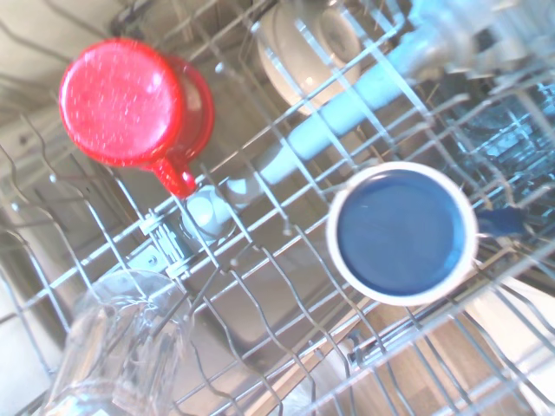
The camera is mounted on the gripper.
[request] What depth does the camera see pixel (35,257) at in cm? Roughly is fine.
[reply] 44 cm
[request] How long would a straight line from pixel (153,351) to the red mug seen at (130,100) be in cm? Roughly is fine.
[reply] 16 cm
